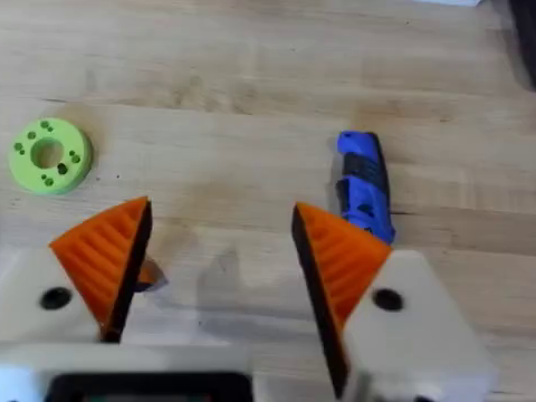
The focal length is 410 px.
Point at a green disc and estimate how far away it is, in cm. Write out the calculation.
Pixel: (53, 150)
Opposite edges: (21, 185), (77, 129)
Span in the image = sqrt((77 - 21)^2 + (185 - 129)^2) = 79 px
True span ≈ 8.8 cm
Distance from the camera = focal length * true span / span in the image = 410 * 8.8 / 79 = 45.7 cm
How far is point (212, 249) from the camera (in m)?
0.453
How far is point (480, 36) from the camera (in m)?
0.505
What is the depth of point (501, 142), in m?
0.472
